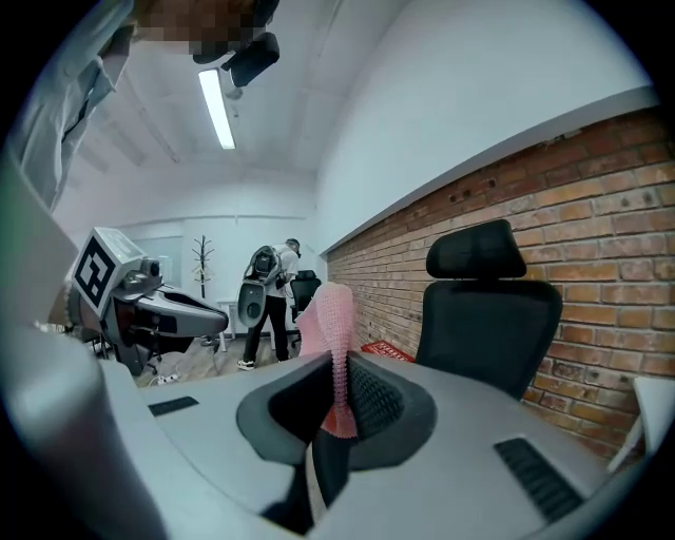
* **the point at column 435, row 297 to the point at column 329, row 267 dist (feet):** 7
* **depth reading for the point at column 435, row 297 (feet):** 2
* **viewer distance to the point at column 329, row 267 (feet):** 9
